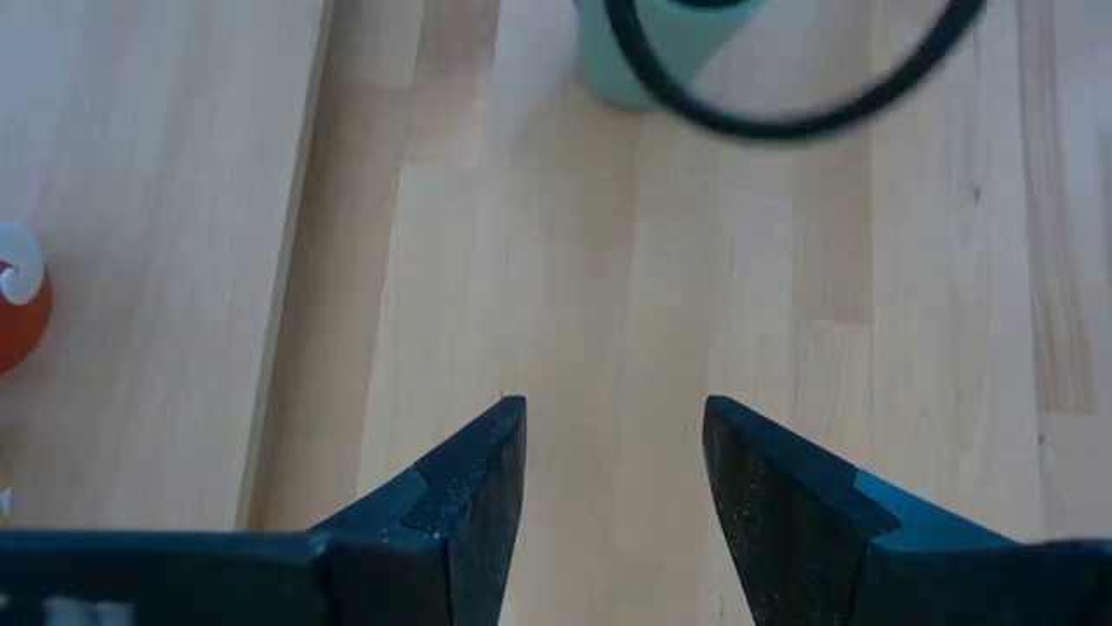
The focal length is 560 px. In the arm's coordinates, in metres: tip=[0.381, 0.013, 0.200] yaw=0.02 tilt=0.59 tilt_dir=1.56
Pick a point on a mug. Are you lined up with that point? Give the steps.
Mug: pixel (28, 313)
Going straight down, the gripper lands at: (575, 442)
Gap right in the image ≈ -0.251 m
Gap up in the image ≈ 0.056 m
Image right, in the arm's axes = (cos(yaw), sin(yaw)) = (cos(0.02), sin(0.02)) = (1.000, 0.020)
Image up, in the arm's axes = (-sin(yaw), cos(yaw)) = (-0.020, 1.000)
Move = gap right · image right + gap up · image up = -0.251 · (1.000, 0.020) + 0.056 · (-0.020, 1.000) = (-0.252, 0.051) m
Target = tip + move = (0.381, 0.013) + (-0.252, 0.051) = (0.129, 0.064) m
Distance to move = √((-0.252)² + 0.051²) = 0.257 m
Lined up (within 0.02 m)? 0.257 ≥ 0.02, so no
